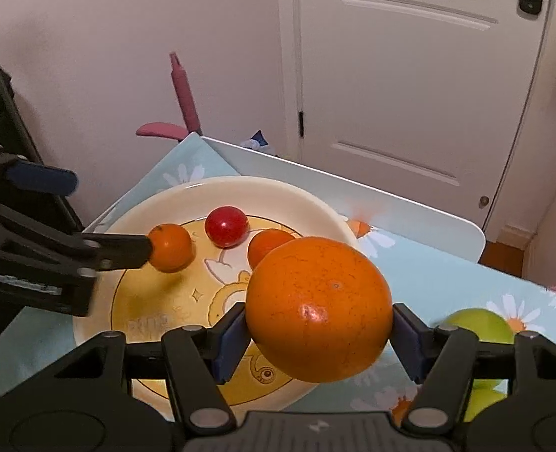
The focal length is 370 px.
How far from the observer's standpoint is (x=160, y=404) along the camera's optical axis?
6.99 inches

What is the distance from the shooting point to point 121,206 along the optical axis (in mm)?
286

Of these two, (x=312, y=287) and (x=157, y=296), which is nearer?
(x=312, y=287)

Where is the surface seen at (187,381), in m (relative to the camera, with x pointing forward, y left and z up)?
(0.072, 0.020, -0.032)

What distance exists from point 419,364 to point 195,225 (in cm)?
24.4

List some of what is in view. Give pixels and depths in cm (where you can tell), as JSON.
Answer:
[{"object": "green apple", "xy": [479, 325]}, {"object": "counter", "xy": [452, 275], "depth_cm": 25.8}, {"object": "plate", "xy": [263, 192], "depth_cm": 30.1}, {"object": "big orange", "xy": [318, 310], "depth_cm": 11.4}]

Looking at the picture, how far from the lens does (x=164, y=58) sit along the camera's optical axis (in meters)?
0.812

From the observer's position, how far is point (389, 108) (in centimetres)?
114.6

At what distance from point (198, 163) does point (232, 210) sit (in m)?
0.075

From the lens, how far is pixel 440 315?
238mm

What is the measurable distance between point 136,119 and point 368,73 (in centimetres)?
73.0

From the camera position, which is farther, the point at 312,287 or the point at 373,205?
the point at 373,205

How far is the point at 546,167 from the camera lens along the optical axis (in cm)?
94.0

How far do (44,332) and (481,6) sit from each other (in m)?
1.117

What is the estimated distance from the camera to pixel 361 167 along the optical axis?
1.382 meters

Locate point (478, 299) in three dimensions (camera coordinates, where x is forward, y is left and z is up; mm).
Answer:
(241, -145, -54)

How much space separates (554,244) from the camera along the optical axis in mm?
842

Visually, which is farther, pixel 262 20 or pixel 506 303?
pixel 262 20
